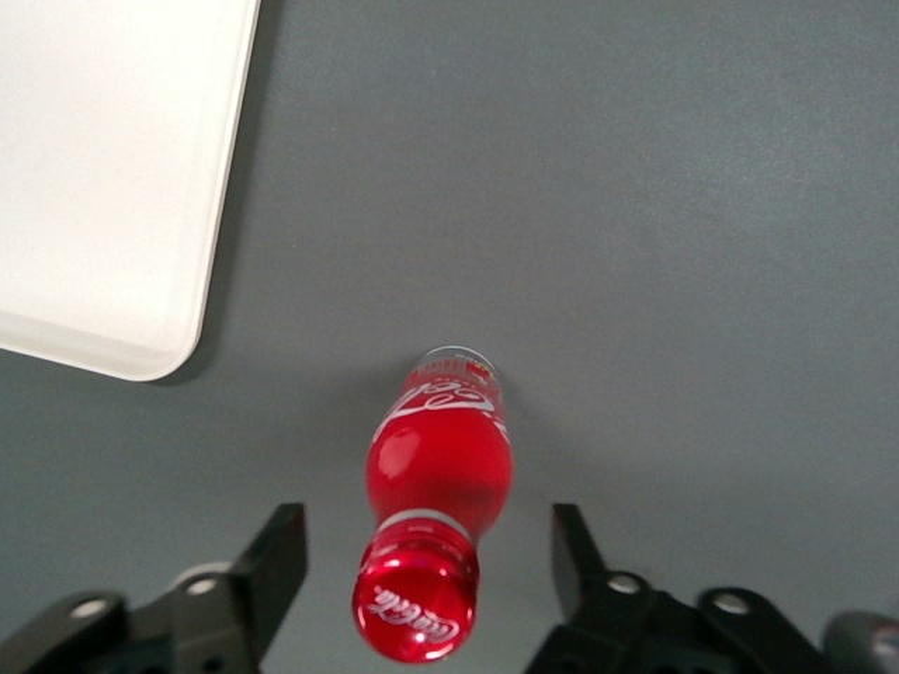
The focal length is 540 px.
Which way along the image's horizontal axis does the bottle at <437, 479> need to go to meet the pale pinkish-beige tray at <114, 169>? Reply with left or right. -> left
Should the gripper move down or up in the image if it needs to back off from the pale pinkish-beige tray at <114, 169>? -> down
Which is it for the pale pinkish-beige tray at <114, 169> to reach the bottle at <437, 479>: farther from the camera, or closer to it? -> closer
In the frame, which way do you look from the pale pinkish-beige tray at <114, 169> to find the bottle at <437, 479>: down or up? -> down
